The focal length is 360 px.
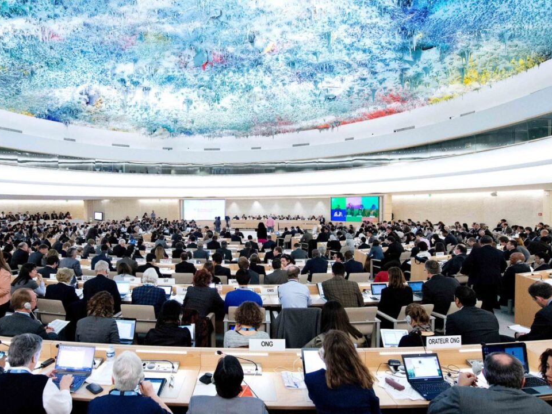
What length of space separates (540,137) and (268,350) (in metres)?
13.1

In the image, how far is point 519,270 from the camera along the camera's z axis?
741 cm

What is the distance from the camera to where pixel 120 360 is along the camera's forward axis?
7.51 ft

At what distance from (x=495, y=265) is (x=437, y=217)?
15.3 metres

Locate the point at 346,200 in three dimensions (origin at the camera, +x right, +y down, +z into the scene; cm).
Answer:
(449, -42, 2426)

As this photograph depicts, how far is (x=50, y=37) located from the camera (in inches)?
391

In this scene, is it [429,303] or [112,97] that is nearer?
[429,303]

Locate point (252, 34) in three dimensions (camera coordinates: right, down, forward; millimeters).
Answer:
(-724, -5022, 10629)

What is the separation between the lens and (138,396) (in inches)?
85.9

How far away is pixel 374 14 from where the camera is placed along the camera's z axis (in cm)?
979

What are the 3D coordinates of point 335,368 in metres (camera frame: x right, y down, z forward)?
(0.39, 1.08, 2.48)

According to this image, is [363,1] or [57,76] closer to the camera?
[363,1]

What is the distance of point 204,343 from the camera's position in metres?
4.62

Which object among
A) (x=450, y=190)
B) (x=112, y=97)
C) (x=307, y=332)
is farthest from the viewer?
(x=450, y=190)

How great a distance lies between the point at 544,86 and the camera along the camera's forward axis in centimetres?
1274

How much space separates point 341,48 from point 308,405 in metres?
11.1

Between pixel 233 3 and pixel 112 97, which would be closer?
pixel 233 3

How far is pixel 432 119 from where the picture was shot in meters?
17.6

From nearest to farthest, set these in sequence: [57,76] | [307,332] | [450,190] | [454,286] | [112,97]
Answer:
[307,332] → [454,286] → [57,76] → [112,97] → [450,190]

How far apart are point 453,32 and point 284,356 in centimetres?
1051

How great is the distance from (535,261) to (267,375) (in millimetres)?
8476

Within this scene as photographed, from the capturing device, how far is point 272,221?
22402mm

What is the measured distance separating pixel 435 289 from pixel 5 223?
20288 millimetres
